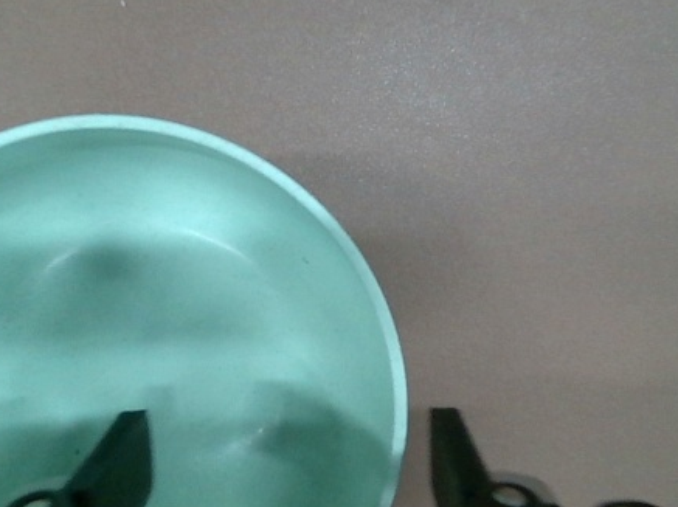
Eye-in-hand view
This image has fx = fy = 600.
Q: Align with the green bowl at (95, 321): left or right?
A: left
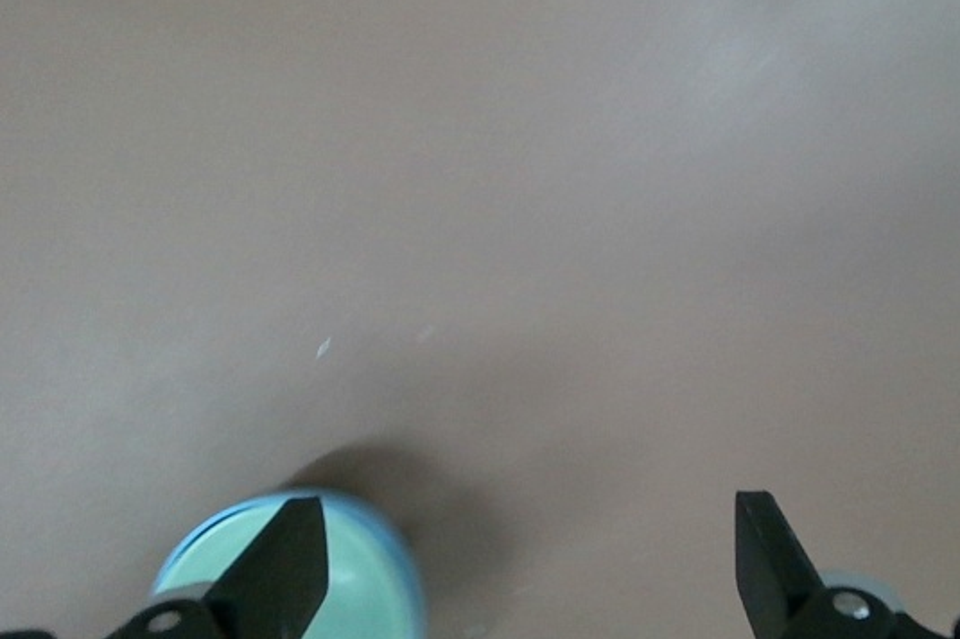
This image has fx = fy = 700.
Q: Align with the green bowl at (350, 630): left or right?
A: left
